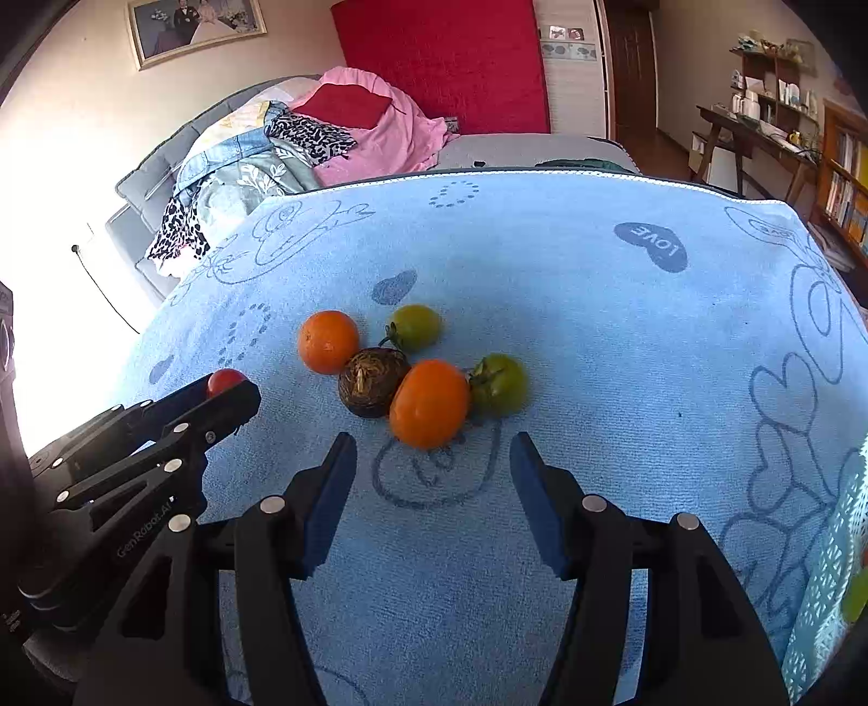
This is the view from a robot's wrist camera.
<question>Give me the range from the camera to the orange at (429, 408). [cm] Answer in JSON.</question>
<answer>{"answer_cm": 14.3}</answer>
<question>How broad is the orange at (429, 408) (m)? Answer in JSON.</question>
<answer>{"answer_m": 0.033}</answer>
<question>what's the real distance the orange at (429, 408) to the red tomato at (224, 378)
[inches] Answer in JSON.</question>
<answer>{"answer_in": 4.2}</answer>
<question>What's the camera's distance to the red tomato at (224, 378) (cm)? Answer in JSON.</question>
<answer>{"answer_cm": 14.8}</answer>
